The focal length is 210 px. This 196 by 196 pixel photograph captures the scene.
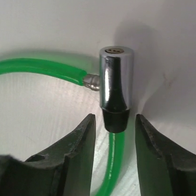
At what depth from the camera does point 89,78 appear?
0.147 m

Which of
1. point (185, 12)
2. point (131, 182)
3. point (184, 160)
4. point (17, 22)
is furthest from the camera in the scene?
point (131, 182)

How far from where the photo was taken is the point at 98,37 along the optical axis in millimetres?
138

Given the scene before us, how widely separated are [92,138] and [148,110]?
0.152 ft

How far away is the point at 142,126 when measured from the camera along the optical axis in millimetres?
115

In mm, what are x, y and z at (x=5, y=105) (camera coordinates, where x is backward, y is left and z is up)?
(-222, 96, -7)

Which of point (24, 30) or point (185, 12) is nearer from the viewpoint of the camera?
point (185, 12)

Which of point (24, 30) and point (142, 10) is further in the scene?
point (24, 30)

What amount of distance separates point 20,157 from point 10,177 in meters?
0.242

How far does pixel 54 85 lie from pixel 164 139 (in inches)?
4.37

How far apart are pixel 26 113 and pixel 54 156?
0.483 feet

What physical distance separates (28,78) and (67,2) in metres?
0.080

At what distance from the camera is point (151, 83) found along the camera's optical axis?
5.35 inches

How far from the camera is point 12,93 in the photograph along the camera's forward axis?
0.680 feet

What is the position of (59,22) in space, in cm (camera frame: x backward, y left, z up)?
(-14.7, 2.7, 5.3)

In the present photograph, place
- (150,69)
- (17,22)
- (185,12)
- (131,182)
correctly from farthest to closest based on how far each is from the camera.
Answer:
1. (131,182)
2. (17,22)
3. (150,69)
4. (185,12)

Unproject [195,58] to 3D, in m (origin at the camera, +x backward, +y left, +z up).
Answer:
(-0.115, -0.058, 0.023)

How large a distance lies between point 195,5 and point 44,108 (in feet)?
0.491

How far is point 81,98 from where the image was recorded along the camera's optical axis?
0.170m

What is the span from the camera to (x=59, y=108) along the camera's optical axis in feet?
0.613

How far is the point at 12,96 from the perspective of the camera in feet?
0.689

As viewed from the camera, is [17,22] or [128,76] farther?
[17,22]

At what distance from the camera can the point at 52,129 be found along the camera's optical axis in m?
0.206
